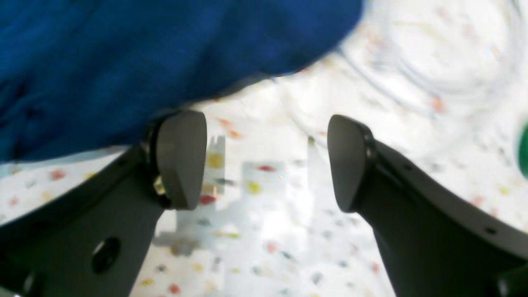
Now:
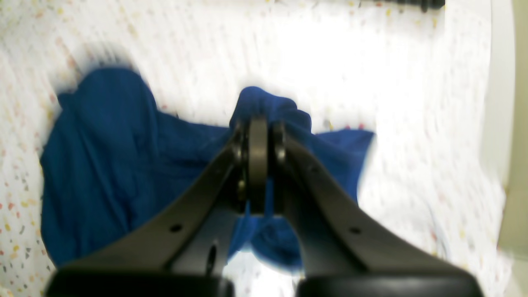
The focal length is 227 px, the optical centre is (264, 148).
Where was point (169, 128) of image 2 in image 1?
out of view
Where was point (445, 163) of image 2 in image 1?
out of view
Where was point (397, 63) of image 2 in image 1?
out of view
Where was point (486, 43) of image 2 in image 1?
out of view
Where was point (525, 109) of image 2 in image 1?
out of view
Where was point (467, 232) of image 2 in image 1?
out of view
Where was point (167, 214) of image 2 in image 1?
on the gripper
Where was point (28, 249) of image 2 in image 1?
out of view
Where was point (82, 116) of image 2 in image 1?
out of view
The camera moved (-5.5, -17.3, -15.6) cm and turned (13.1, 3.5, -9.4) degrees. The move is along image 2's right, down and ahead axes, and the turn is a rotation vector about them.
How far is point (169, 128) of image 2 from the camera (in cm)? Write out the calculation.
Match in image 1: out of view, so can't triangulate
Depth: about 31.6 cm
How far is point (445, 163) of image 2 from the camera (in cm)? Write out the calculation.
Match in image 1: out of view, so can't triangulate
Depth: about 35.6 cm
